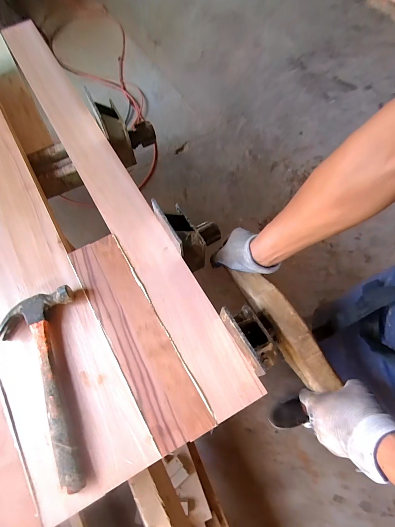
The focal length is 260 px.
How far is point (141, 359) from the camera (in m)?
0.42
